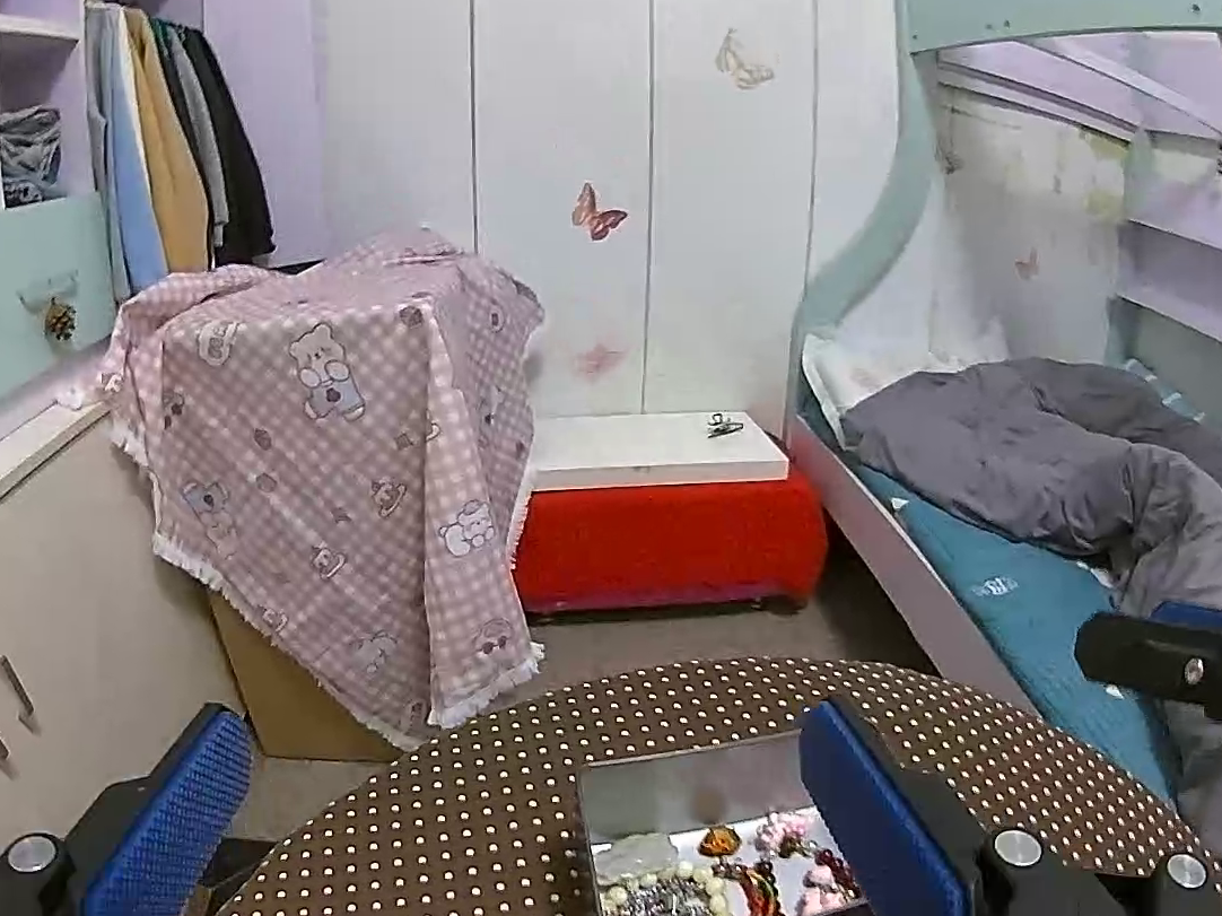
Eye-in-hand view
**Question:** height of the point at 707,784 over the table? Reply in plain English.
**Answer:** Its height is 44 millimetres.

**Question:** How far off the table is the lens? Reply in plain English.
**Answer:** The camera is at 295 millimetres.

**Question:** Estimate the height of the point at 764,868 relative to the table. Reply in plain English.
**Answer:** Its height is 0 millimetres.

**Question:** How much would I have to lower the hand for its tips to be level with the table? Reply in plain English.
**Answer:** The drop is 201 millimetres.

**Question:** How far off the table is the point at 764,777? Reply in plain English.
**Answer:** It's 42 millimetres up.

